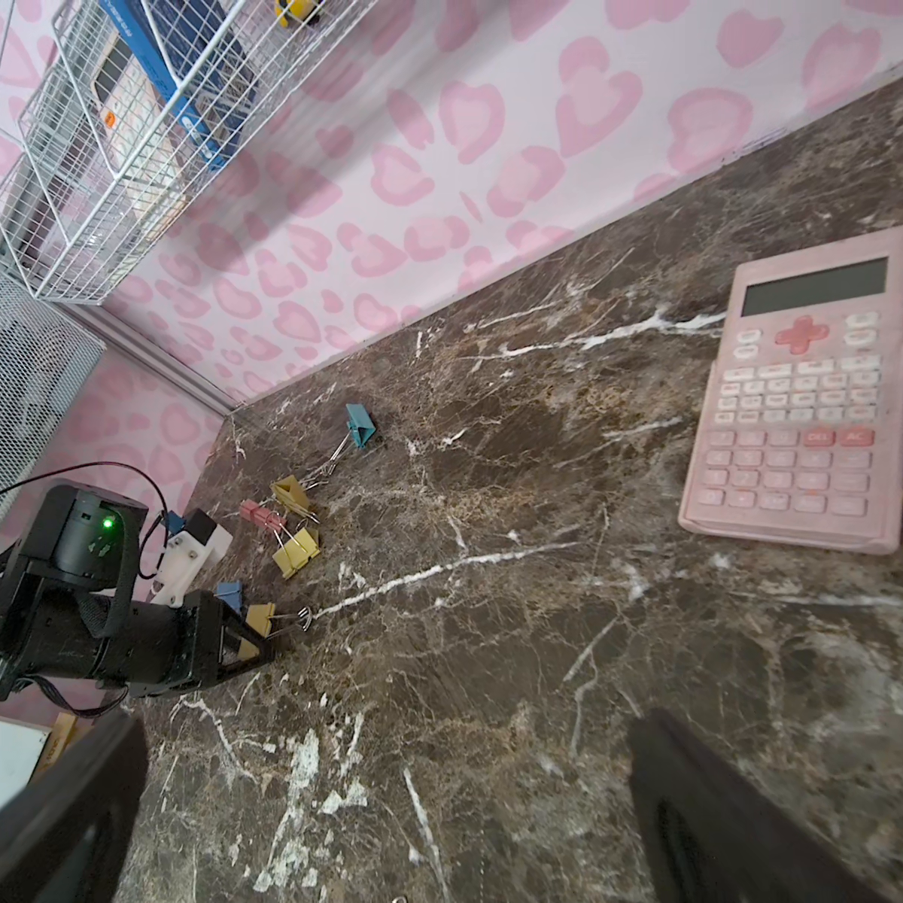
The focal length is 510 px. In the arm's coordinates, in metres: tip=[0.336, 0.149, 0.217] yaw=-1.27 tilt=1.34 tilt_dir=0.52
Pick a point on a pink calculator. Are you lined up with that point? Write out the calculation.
Pink calculator: pixel (798, 462)
Spot straight below the gripper: (728, 882)
Offset right in the image ≈ 0.099 m
Offset up in the image ≈ 0.136 m
Image right, in the arm's axes = (cos(yaw), sin(yaw)) = (cos(-1.27), sin(-1.27)) = (0.296, -0.955)
Image up, in the arm's axes = (-sin(yaw), cos(yaw)) = (0.955, 0.296)
Move = offset right × image right + offset up × image up = 0.099 × (0.296, -0.955) + 0.136 × (0.955, 0.296) = (0.159, -0.054) m
Goal = tip + move = (0.336, 0.149) + (0.159, -0.054) = (0.495, 0.095) m
Length of the move = √(0.159² + (-0.054)²) = 0.168 m
Lined up (within 0.02 m)? 0.168 ≥ 0.02, so no
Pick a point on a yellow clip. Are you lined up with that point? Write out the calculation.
Yellow clip: pixel (301, 547)
Spot straight below the gripper: (728, 882)
Offset right in the image ≈ -0.275 m
Offset up in the image ≈ 0.267 m
Image right, in the arm's axes = (cos(yaw), sin(yaw)) = (cos(-1.27), sin(-1.27)) = (0.296, -0.955)
Image up, in the arm's axes = (-sin(yaw), cos(yaw)) = (0.955, 0.296)
Move = offset right × image right + offset up × image up = -0.275 × (0.296, -0.955) + 0.267 × (0.955, 0.296) = (0.174, 0.342) m
Goal = tip + move = (0.336, 0.149) + (0.174, 0.342) = (0.510, 0.491) m
Length of the move = √(0.174² + 0.342²) = 0.384 m
Lined up (within 0.02 m)? 0.384 ≥ 0.02, so no
